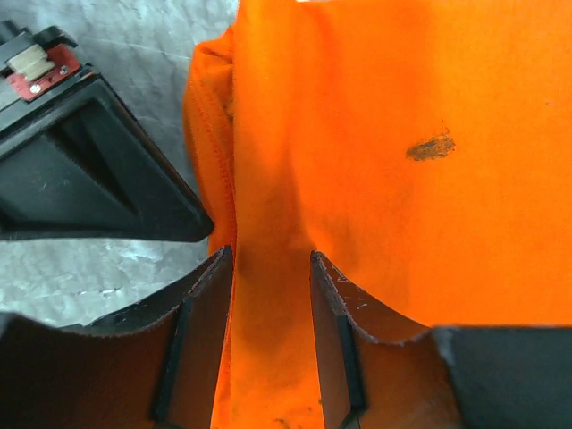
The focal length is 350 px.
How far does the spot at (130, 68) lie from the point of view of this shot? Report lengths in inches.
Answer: Around 7.0 inches.
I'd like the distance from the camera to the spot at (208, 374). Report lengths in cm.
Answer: Around 10.5 centimeters.
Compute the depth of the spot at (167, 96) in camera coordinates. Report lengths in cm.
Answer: Around 17.7 centimeters.
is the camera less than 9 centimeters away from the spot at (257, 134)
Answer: No.
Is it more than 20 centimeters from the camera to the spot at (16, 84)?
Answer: No.
